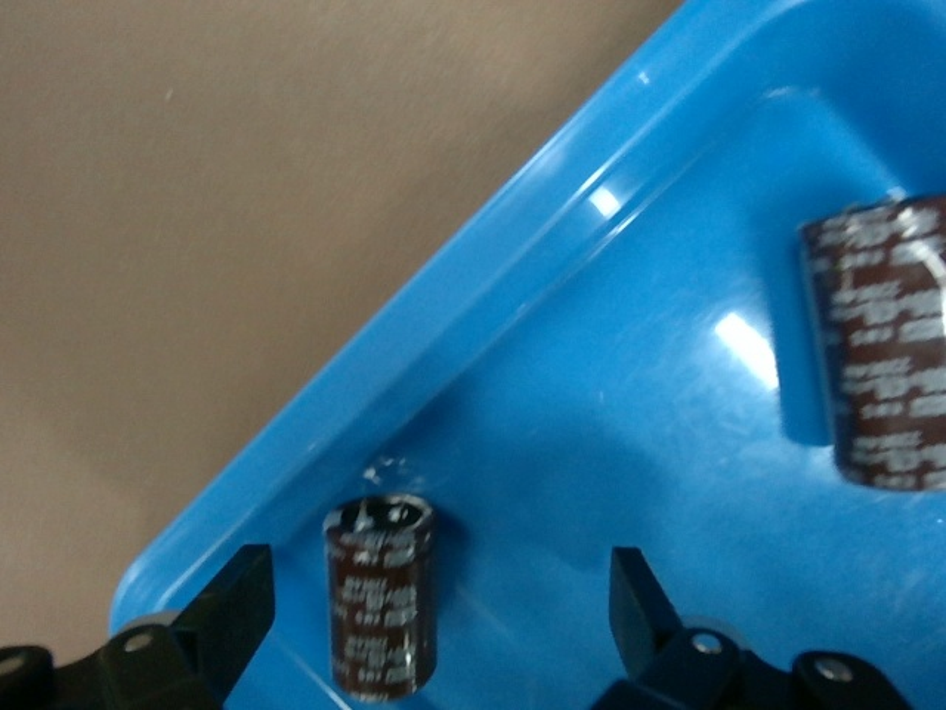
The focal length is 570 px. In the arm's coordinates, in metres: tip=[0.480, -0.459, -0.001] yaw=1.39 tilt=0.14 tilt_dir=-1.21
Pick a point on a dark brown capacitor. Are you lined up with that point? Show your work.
Dark brown capacitor: at (379, 539)
Where the gripper would land: (441, 578)
Offset right in the picture ≈ -0.012 m
Offset up in the picture ≈ 0.020 m
Picture right, in the arm's axes = (cos(yaw), sin(yaw)) = (cos(1.39), sin(1.39)) = (0.180, 0.984)
Picture up, in the arm's axes = (-sin(yaw), cos(yaw)) = (-0.984, 0.180)
Move = offset right * picture right + offset up * picture up = -0.012 * (0.180, 0.984) + 0.020 * (-0.984, 0.180) = (-0.022, -0.008) m
Goal = tip + move = (0.480, -0.459) + (-0.022, -0.008) = (0.458, -0.467) m
Distance to move = sqrt((-0.022)^2 + (-0.008)^2) = 0.023 m
Lined up (within 0.02 m)? 0.023 >= 0.02, so no
